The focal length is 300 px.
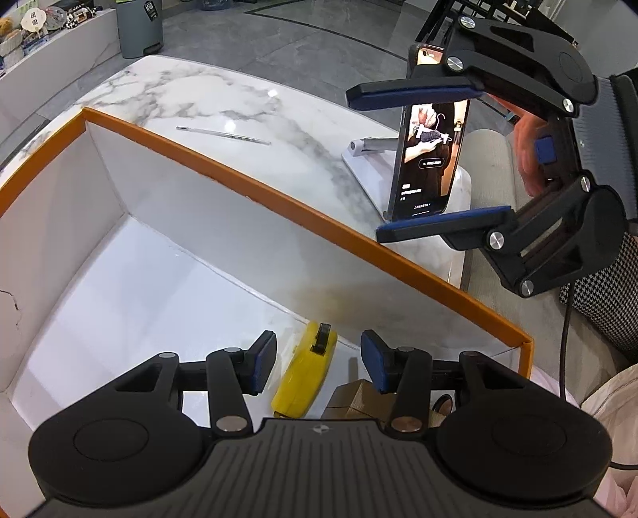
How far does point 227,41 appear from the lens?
1198mm

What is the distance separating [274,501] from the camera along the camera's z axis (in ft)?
0.126

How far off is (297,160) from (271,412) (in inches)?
8.29

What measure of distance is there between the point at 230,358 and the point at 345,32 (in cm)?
219.9

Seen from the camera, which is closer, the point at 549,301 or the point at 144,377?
the point at 144,377

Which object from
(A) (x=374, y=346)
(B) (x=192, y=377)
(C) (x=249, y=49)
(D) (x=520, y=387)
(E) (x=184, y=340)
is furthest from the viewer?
(C) (x=249, y=49)

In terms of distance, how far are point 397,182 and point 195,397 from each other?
8.33 inches

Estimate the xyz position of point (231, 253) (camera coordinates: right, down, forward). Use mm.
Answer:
(-53, -8, 171)

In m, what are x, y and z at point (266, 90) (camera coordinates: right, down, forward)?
(-0.063, -0.207, 0.303)

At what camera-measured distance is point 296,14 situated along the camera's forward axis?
161.1 cm

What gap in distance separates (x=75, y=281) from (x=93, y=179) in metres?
0.073

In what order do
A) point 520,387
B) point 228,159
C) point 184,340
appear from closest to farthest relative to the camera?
1. point 520,387
2. point 184,340
3. point 228,159

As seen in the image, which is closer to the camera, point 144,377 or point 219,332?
point 144,377

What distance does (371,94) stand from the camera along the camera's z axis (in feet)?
0.404

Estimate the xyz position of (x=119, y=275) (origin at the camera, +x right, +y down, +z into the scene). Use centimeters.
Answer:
(-13.8, 0.6, 17.1)

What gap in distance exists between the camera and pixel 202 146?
249 mm

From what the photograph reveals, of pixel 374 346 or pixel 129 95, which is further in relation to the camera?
pixel 129 95

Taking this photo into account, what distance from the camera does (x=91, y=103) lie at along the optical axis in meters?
0.249

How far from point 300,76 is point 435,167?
1181mm

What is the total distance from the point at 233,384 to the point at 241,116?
280mm

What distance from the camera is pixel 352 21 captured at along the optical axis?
176.6cm

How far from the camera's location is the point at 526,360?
11.0 centimetres

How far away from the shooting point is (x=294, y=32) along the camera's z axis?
55.00 inches
